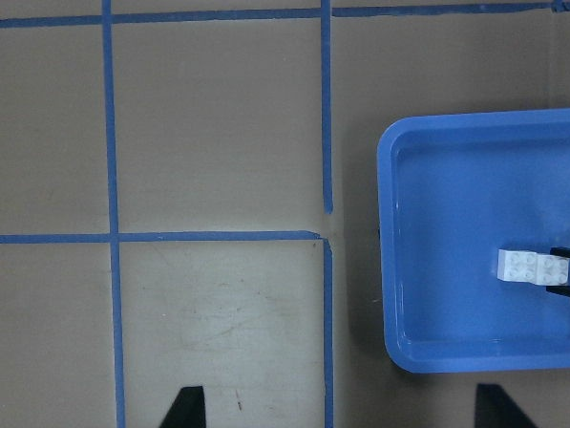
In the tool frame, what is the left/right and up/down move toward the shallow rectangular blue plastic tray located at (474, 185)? It's 0.165m right and 0.070m up.
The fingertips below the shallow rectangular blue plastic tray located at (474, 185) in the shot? Yes.
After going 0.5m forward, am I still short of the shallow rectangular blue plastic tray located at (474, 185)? no
